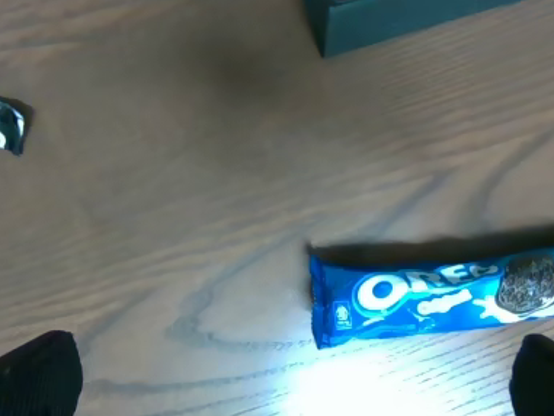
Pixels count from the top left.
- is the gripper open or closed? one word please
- open
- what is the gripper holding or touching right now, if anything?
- it doesn't seem to be holding or touching anything.
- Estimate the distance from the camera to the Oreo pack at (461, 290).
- 27.2 centimeters
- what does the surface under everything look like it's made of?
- it looks like it's made of wood.
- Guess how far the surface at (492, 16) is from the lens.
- 32.1 centimeters
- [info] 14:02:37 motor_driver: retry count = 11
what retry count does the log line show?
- the log line shows a retry count of 11.
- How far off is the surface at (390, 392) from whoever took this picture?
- 31.5 centimeters
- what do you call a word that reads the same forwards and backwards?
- a palindrome
